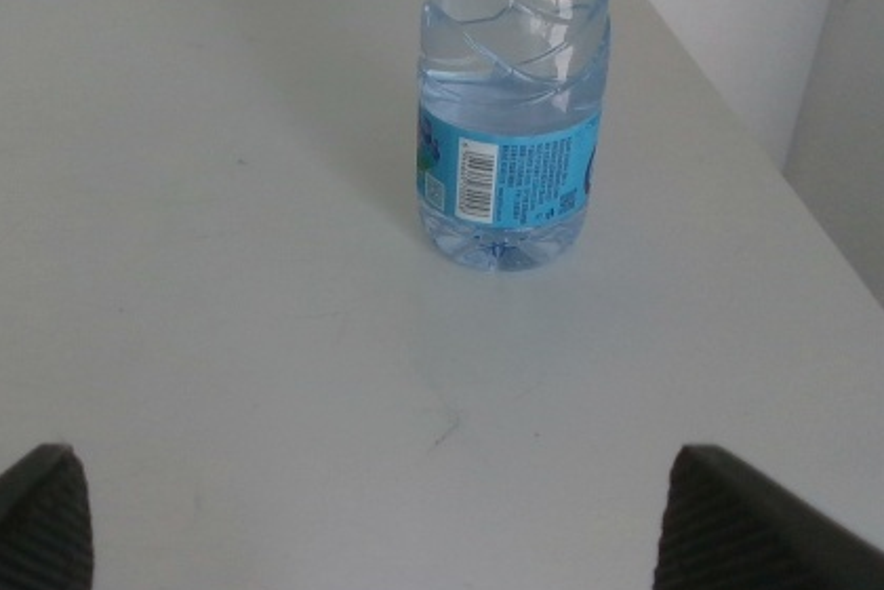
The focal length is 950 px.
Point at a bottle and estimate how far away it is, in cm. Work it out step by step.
Position in the image: (512, 64)
Opposite edges: (419, 71), (604, 75)
Apparent size = √((604 − 419)² + (75 − 71)²) = 185 px
True size ≈ 6.3 cm
Depth = focal length × true size ÷ apparent size = 950 × 6.3 ÷ 185 = 32.4 cm
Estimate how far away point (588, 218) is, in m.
0.395
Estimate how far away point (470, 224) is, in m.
0.345
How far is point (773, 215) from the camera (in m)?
0.394
